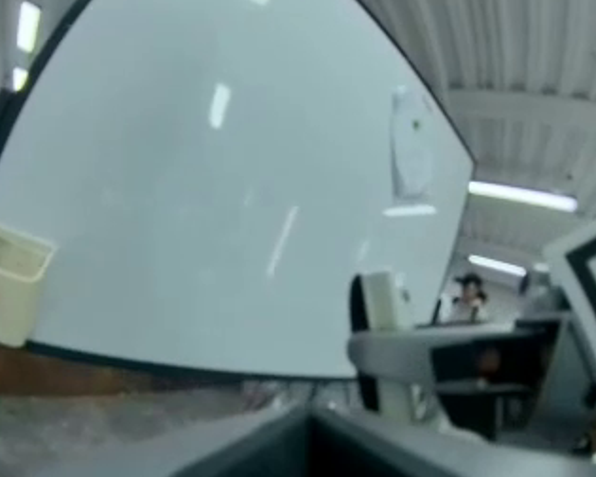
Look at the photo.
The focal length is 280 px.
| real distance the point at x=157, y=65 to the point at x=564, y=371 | 0.543 meters |
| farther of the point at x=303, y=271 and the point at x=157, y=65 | The point at x=303, y=271 |
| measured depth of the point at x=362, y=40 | 0.608 meters |
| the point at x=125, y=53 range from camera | 0.349 meters |
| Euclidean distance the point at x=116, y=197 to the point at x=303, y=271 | 0.365 meters |
